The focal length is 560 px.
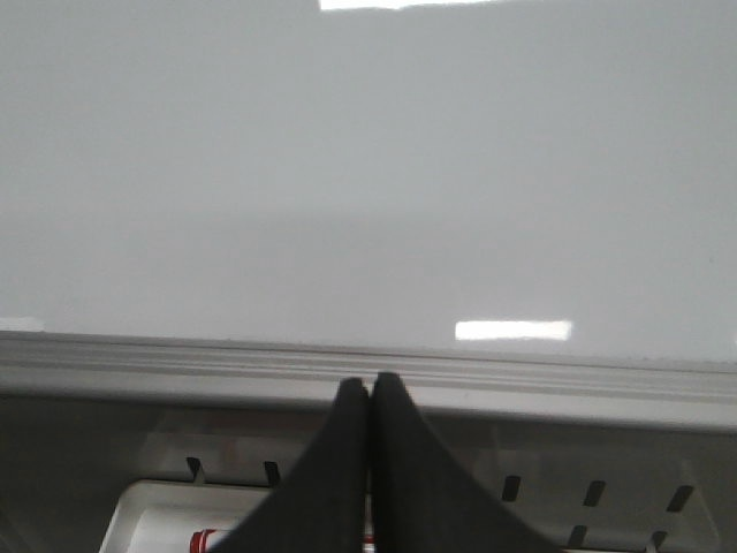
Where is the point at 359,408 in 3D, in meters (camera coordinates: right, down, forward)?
(-0.002, 0.025, 0.097)

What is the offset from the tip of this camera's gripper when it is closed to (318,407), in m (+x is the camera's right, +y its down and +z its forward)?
(-0.018, 0.014, 0.065)

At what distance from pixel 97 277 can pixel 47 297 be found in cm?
1.9

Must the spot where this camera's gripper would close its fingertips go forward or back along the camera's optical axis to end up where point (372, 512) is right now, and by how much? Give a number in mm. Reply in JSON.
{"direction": "back", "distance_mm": 18}

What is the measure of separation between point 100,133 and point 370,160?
9.6 cm

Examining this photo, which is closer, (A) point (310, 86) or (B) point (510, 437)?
(B) point (510, 437)

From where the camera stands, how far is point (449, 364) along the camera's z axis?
182mm

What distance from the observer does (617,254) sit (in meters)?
0.194

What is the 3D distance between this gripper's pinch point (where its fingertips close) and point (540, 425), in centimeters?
7.9

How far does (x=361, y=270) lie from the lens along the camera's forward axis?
19.8cm

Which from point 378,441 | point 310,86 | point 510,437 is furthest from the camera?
point 310,86

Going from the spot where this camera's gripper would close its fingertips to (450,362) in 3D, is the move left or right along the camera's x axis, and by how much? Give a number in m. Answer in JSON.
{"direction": "right", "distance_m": 0.024}

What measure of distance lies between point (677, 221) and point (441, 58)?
10.1 centimetres

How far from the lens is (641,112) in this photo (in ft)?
0.664

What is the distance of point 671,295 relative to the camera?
0.189 m

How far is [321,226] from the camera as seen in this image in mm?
197

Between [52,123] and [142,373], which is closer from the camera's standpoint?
[142,373]

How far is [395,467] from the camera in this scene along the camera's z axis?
80mm

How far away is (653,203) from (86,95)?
8.11 inches

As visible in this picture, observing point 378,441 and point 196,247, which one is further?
point 196,247

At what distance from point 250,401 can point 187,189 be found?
0.076 meters

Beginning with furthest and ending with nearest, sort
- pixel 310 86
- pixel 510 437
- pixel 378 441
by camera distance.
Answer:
pixel 310 86, pixel 510 437, pixel 378 441

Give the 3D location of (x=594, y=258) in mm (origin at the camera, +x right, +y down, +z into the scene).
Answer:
(76, -2, 194)

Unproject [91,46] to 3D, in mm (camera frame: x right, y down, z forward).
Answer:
(-104, -80, 210)

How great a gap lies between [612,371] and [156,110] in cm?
17.7

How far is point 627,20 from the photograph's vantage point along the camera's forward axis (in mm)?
203

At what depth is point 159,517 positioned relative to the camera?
295 mm
